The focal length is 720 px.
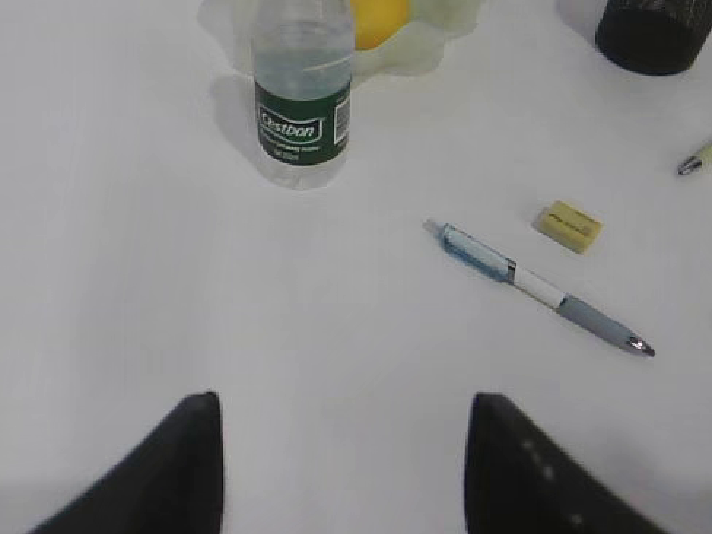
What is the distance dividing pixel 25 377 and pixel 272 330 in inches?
5.24

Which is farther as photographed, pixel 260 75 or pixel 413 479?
pixel 260 75

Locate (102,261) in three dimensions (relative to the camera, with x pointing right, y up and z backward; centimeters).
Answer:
(-15.2, 0.3, -42.7)

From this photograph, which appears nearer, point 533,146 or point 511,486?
point 511,486

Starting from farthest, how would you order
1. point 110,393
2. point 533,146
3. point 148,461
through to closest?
point 533,146
point 110,393
point 148,461

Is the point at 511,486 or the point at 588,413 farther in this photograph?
the point at 588,413

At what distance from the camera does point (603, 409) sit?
0.389 metres

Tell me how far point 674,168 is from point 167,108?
356 millimetres

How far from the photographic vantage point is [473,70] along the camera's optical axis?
555 millimetres

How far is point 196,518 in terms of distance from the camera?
10.1 centimetres

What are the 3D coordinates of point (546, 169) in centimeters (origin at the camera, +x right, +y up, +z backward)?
(12.9, 6.6, -49.4)

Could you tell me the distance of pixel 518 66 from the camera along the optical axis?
1.837 feet

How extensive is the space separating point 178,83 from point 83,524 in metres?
0.490

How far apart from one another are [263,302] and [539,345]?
0.159 metres

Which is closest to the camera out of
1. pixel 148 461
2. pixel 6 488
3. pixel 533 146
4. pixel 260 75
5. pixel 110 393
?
pixel 148 461

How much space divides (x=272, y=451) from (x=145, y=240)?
0.160m

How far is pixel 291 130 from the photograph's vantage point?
427 mm

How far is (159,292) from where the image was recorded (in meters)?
0.417

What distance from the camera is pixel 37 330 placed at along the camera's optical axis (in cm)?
39.6

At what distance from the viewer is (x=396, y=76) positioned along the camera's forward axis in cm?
54.6

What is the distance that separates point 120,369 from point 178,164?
15.6cm

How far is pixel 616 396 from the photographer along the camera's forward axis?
1.293 ft

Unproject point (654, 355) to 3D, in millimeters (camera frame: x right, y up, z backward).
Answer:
(165, -49, -409)
